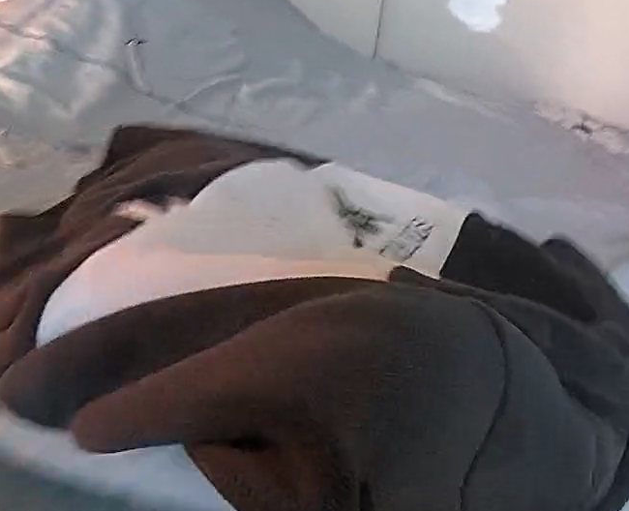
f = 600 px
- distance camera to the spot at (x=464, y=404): 4.4 inches.
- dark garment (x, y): (x=386, y=397)
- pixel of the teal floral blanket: Not in this picture.
